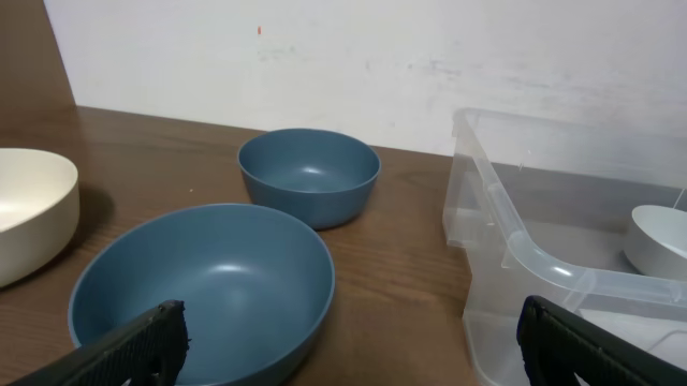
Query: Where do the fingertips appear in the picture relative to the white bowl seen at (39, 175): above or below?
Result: below
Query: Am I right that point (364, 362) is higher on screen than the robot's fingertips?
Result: no
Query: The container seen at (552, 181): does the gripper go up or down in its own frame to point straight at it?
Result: down
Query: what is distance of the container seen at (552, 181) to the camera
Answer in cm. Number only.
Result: 41.7
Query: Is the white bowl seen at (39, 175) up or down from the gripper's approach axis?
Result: down
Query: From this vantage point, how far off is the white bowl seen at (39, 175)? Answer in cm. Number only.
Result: 34.8
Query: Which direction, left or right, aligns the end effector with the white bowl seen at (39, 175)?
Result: left
